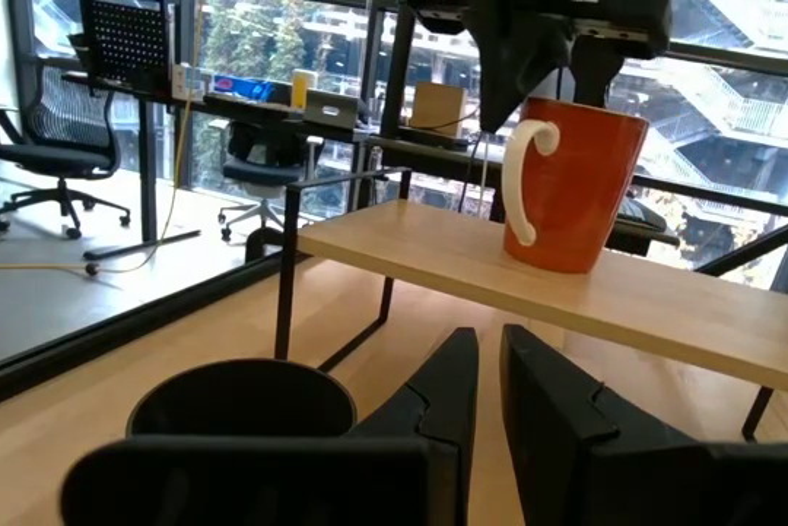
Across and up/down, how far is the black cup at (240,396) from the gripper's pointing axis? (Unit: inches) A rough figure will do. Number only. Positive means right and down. [-4, 3]
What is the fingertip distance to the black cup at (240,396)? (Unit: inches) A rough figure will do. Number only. 6
